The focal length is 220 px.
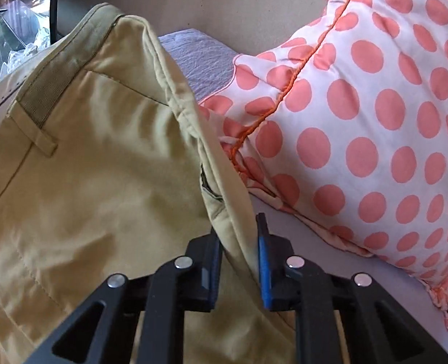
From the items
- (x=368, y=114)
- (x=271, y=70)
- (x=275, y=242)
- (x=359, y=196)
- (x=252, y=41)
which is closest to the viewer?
(x=275, y=242)

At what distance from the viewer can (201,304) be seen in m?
0.069

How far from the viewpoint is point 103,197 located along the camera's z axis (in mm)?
133

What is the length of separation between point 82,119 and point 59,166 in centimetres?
3.8

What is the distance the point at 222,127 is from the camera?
185 mm

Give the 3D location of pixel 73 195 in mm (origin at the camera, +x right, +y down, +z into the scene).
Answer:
(-102, 11, 125)

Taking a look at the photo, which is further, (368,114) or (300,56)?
(300,56)

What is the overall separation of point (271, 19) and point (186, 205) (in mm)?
300

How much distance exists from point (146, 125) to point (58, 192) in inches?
3.10

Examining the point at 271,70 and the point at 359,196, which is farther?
the point at 271,70

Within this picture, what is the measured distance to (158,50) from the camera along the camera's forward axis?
0.117 metres

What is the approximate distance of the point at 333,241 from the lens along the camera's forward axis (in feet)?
0.610

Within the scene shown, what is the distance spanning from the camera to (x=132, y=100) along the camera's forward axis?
0.478 ft

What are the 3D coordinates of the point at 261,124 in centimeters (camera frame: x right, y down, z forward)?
(3.0, -4.8, 17.9)

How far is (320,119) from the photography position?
0.144m

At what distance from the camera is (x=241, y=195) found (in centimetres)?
11.4

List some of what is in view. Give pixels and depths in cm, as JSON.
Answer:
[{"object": "tan pants", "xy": [71, 190], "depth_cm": 12.5}]

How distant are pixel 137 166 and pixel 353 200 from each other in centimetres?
16.3
